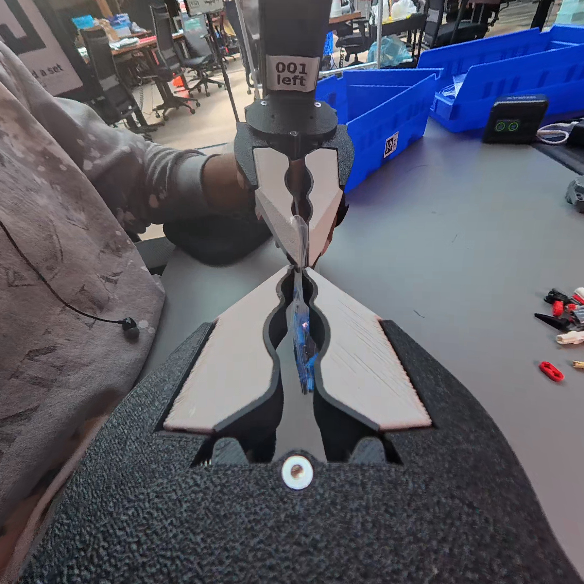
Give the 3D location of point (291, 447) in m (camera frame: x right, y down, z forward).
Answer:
(0.000, 0.114, 0.199)

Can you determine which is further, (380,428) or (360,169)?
(360,169)

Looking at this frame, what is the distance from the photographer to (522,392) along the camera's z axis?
19.6 cm

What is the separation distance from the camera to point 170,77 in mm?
3754

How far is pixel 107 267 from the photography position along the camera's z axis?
0.969 feet

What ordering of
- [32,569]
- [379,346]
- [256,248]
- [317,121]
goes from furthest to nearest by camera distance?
[256,248] → [317,121] → [379,346] → [32,569]

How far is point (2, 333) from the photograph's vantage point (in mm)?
197

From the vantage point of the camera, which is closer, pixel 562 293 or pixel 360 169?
pixel 562 293

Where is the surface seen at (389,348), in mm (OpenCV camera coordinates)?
(31, 18, 84)

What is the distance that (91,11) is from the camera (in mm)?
4850

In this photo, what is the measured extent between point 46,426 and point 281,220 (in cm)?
22.4

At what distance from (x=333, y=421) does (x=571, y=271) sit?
1.086ft

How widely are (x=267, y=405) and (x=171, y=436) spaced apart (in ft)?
0.073

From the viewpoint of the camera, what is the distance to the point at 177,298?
33.4 cm

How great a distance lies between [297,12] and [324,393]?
0.726 feet

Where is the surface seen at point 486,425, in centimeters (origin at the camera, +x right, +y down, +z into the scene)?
(4.6, 3.1, 6.2)

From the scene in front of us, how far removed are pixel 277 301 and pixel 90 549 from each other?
77 millimetres

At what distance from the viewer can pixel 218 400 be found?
69 mm

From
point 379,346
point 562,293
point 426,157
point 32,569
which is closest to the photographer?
point 32,569

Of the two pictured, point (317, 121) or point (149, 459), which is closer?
point (149, 459)

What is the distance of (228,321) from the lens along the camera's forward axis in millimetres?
97

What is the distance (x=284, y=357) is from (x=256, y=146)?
17.7cm

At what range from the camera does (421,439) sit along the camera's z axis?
60mm
